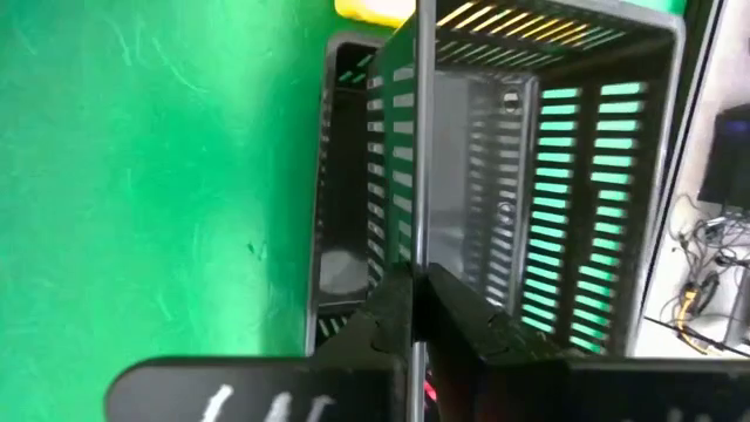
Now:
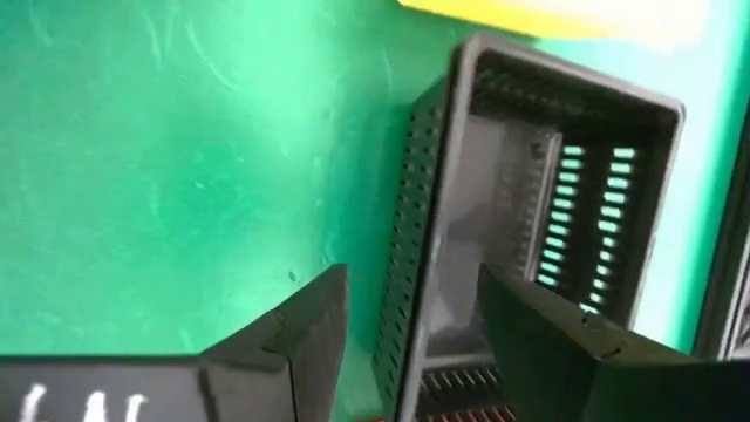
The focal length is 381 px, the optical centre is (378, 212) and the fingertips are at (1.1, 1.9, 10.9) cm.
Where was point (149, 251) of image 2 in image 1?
[127, 227]
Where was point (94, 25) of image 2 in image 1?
[73, 37]
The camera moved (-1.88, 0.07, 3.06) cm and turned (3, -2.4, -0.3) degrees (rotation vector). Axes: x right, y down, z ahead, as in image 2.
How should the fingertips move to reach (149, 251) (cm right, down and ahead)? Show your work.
Same point in image 1: (127, 227)
Lens distortion: small
Corrected for the turn = (127, 227) rotated by (-3, 2.4, 0.3) degrees = (148, 245)
Shift in y = 245 - 251 = -6 px, too small to triangulate
Depth by eye ~ 13.9 cm
Right of the camera = (x - centre x) * depth / focal length = (149 - 378) * 13.9 / 381 = -8.4 cm
Down from the camera = (y - centre y) * depth / focal length = (251 - 212) * 13.9 / 381 = 1.4 cm
From the fingertips = (right, down, depth) - fingertips = (-8.4, 1.4, 13.9) - (1.1, 1.9, 10.9) = (-9.5, -0.5, 3.0) cm
Is that point where the fingertips would close? no
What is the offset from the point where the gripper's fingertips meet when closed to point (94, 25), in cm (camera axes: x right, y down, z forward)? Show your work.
Same point in image 1: (73, 37)
Lens distortion: small
Corrected for the turn = (73, 37) rotated by (-3, 2.4, 0.3) degrees = (105, 64)
Shift in y = 64 - 25 = 39 px
Pixels from centre = 64 - 212 = -148 px
Depth = (focal length * move down - pixels from centre * move ahead) / shift = (381 * 0.07 - (-148) * 3.06) / 39 = (26.67 - (-452.88)) / 39 = 479.55 / 39 = 12.3 cm
Right of the camera = (x - centre x) * depth / focal length = (94 - 378) * 12.3 / 381 = -9.2 cm
Down from the camera = (y - centre y) * depth / focal length = (25 - 212) * 12.3 / 381 = -6.0 cm
From the fingertips = (right, down, depth) - fingertips = (-9.2, -6.0, 12.3) - (1.1, 1.9, 10.9) = (-10.3, -7.9, 1.4) cm
Is that point where the fingertips would close? no
